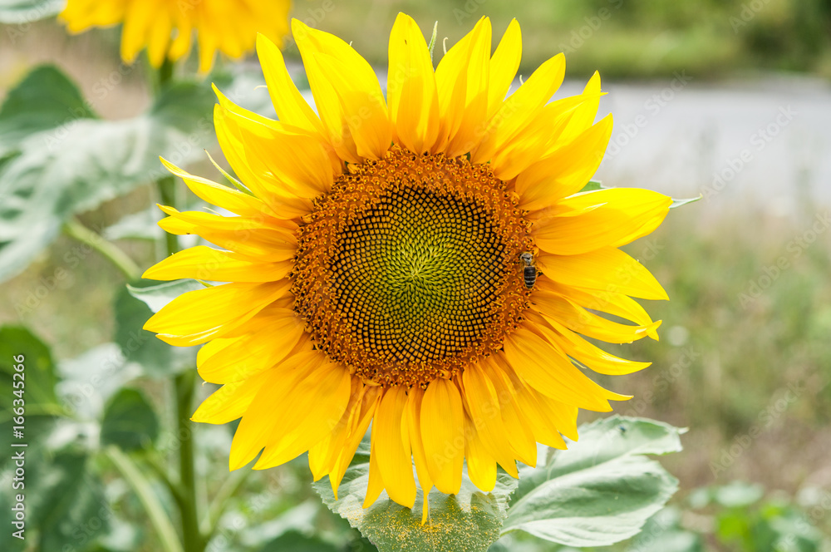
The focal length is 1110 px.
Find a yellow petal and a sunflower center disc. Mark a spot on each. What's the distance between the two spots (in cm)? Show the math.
Yellow petal: at (215, 267), depth ≈ 37.5 cm
Sunflower center disc: at (412, 267), depth ≈ 39.6 cm
Difference in the image plane ≈ 6.7 cm
Depth difference = 39.6 - 37.5 = 2.1 cm
Straight-line distance = √(difference in the image plane² + depth difference²) = √(6.7² + 2.1²) = 7.0 cm
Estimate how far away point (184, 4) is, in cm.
50.5
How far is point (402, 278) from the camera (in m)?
0.40
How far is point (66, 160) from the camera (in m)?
0.48
